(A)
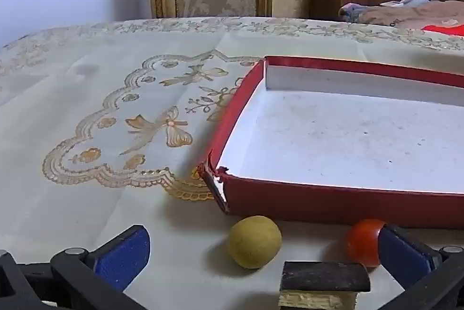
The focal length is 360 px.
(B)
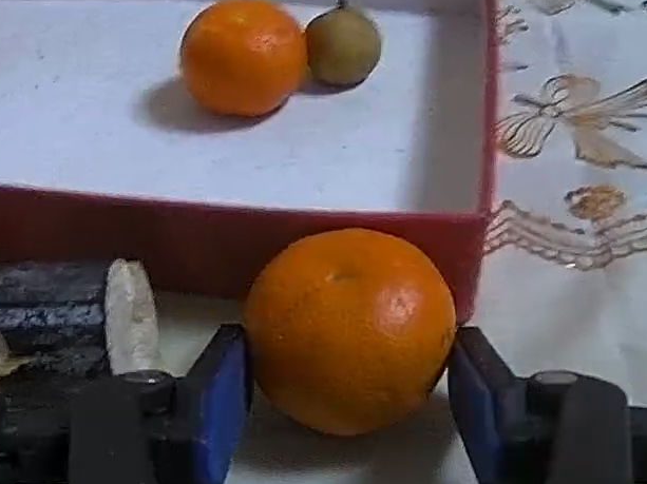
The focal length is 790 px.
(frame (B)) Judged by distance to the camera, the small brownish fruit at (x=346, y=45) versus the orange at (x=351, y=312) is farther.
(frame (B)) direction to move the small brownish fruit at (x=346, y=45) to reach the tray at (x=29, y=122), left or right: left
